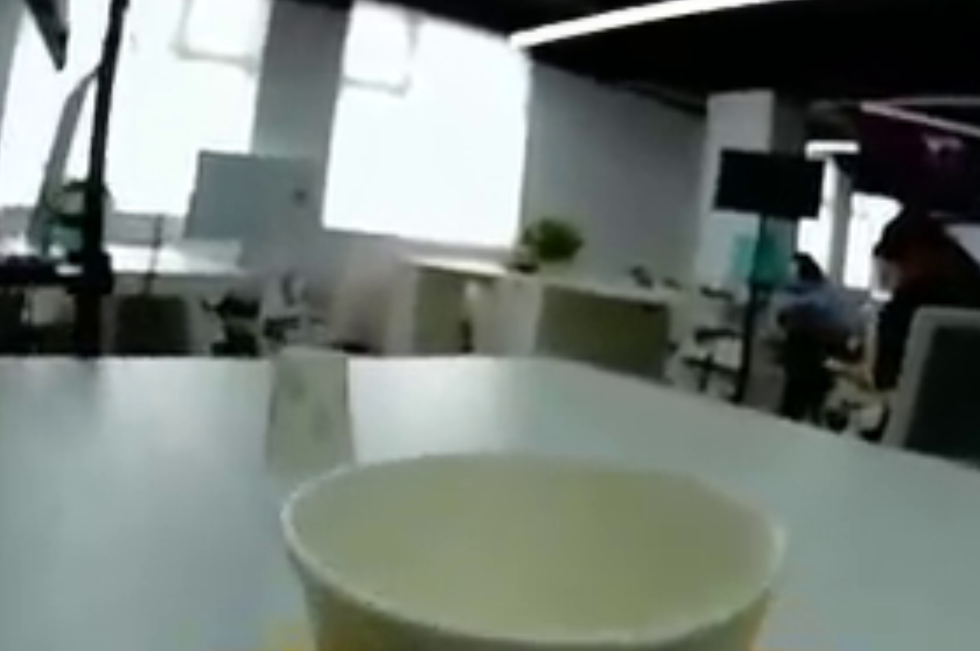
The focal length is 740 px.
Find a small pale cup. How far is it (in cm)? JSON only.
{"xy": [302, 407], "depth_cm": 50.1}
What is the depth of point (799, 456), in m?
0.695
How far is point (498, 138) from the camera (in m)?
6.072
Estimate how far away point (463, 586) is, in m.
0.127
